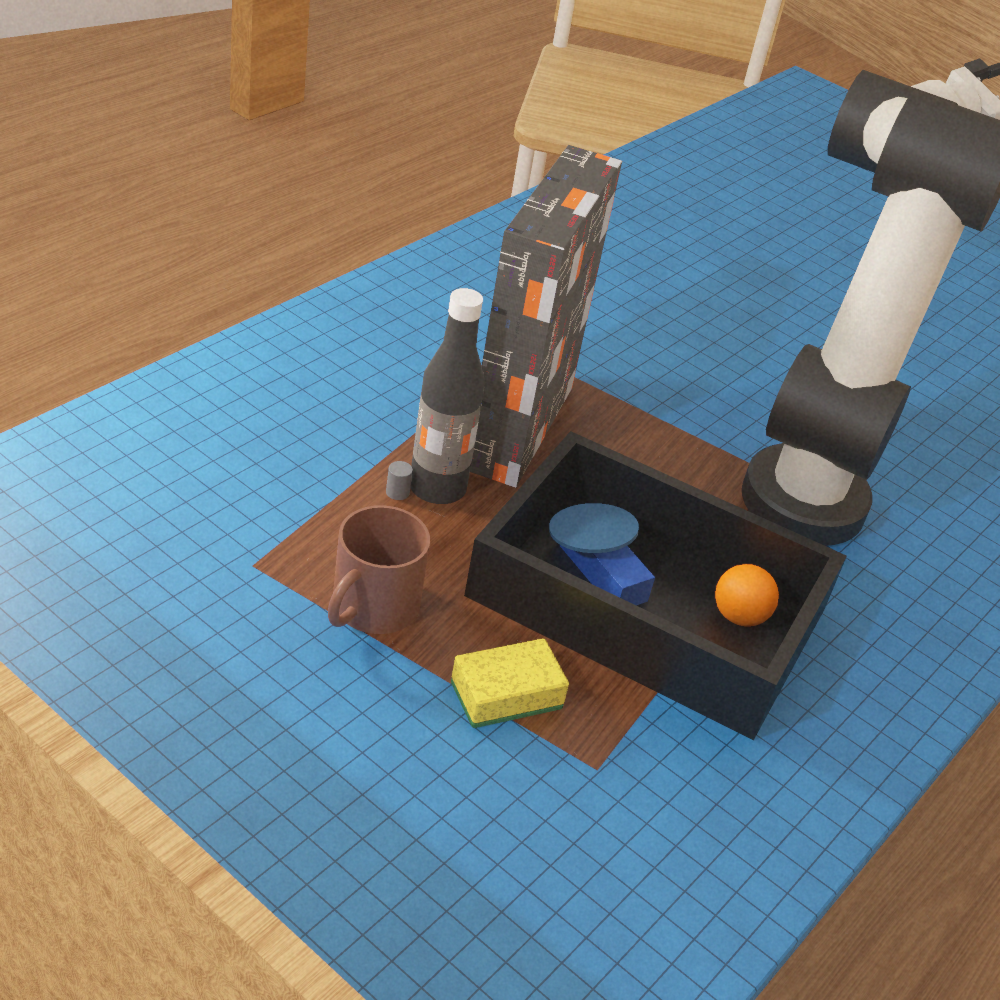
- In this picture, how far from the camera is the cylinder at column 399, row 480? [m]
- 1.43 metres.
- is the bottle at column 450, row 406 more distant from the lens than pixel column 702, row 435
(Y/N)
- N.
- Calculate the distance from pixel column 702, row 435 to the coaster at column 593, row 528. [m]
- 0.28 metres.
